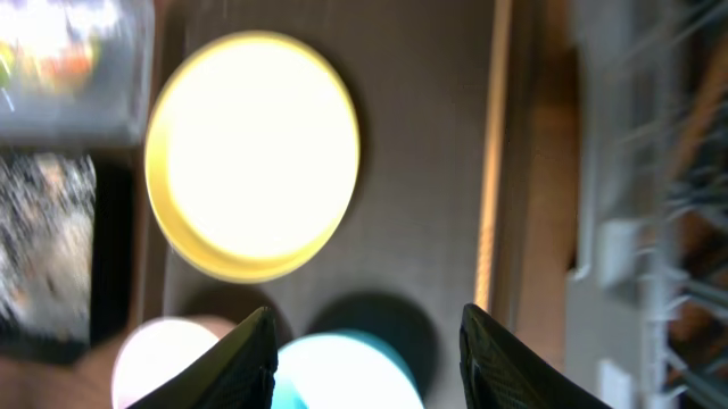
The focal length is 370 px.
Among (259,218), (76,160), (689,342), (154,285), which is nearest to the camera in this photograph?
(689,342)

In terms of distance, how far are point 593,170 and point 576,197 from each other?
19mm

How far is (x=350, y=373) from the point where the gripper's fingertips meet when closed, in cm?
20.0

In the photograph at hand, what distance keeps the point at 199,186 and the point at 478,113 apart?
23.1 cm

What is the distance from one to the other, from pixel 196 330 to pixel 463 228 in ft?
0.678

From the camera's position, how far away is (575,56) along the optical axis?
0.243 m

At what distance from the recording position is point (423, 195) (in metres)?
0.266

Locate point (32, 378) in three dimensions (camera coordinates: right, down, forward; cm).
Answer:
(-32.5, 17.5, 36.3)

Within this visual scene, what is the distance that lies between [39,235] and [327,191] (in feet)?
0.998

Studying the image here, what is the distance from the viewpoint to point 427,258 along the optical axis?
265 millimetres

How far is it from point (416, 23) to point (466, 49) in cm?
4.2

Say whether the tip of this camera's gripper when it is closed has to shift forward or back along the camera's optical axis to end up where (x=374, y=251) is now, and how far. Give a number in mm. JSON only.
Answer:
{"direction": "forward", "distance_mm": 180}

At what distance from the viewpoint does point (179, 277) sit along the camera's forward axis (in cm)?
31.9

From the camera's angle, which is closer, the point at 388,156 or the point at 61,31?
the point at 388,156

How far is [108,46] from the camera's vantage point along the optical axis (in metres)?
0.325

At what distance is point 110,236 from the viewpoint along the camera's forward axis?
1.028 ft

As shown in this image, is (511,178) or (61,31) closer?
(511,178)

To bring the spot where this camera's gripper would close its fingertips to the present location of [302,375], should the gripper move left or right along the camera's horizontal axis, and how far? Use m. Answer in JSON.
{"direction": "left", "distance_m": 0.042}

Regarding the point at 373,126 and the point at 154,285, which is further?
the point at 154,285

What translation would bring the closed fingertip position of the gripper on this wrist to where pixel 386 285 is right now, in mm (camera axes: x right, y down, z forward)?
(19, 26, 178)

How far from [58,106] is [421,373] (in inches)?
15.75

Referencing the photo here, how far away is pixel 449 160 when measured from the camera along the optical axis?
26.2 cm

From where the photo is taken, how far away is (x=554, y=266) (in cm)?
24.4

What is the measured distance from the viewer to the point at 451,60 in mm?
263

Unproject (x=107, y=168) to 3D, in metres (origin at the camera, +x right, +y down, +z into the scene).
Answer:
(-0.214, -0.029, 0.310)

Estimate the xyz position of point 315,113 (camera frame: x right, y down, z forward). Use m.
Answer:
(-0.034, -0.069, 0.284)

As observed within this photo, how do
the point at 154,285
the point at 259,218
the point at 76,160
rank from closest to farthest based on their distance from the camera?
the point at 259,218
the point at 154,285
the point at 76,160
